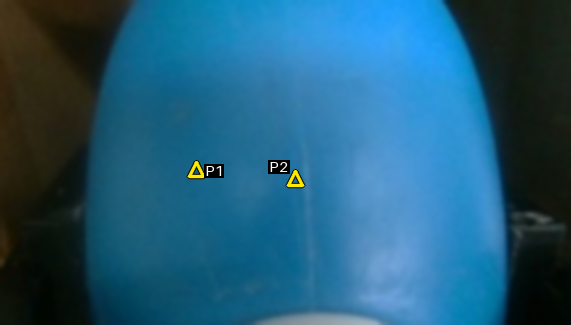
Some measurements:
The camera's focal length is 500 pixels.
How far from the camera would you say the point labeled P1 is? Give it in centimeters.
~6.7 centimeters

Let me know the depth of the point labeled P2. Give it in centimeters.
~6.6 centimeters

